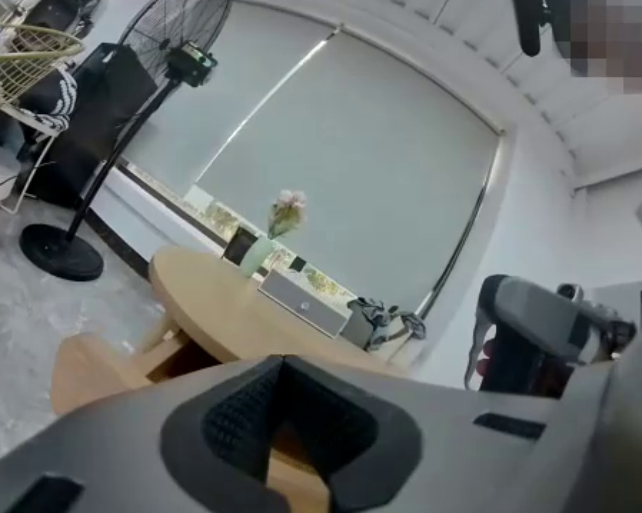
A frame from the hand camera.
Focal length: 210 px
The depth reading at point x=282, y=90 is 1.30 m.
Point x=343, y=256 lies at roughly 1.34 m from the camera.
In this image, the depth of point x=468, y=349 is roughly 1.23 m.
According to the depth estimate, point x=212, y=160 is 1.22 m from the camera.
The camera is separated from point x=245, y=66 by 1.26 m.
